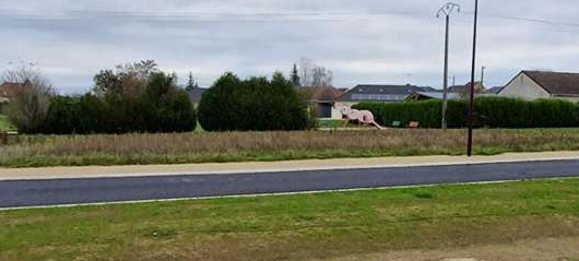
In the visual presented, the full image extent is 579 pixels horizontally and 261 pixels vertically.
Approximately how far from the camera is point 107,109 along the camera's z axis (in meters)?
33.0

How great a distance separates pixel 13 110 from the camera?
33.5m

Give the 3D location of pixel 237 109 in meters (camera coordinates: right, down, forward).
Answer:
(-2.89, -1.16, 33.87)

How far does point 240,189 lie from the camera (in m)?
13.7

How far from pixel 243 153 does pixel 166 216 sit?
11851 mm

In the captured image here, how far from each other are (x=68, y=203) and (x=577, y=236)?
9090 millimetres

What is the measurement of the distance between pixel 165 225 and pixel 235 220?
1.11 m

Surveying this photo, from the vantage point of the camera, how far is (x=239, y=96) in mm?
34058

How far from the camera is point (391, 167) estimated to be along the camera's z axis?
18658 mm

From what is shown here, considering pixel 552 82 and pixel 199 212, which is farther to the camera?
pixel 552 82

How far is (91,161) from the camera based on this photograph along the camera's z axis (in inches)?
761

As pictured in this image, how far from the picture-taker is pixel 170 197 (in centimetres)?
1235

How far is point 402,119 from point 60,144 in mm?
37746

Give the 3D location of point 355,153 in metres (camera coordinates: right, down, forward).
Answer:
(2.56, 0.89, 22.76)

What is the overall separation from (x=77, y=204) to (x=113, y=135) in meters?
13.9

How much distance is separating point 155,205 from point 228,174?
5.84 metres

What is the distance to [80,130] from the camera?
32891 mm

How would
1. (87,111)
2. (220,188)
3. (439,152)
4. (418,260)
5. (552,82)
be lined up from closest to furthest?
(418,260) → (220,188) → (439,152) → (87,111) → (552,82)

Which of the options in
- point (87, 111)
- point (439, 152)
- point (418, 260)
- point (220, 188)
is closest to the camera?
point (418, 260)

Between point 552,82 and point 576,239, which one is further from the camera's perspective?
point 552,82

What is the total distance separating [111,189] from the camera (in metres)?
13.5

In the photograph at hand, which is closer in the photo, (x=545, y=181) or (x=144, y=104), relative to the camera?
(x=545, y=181)

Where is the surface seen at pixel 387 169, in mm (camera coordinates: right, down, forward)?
(3002, 1208, 18027)
